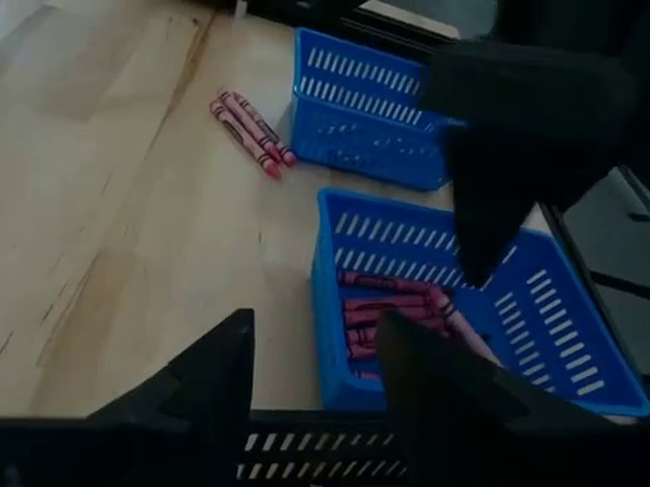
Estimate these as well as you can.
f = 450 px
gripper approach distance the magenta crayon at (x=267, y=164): 9 inches
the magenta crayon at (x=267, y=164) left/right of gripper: Left
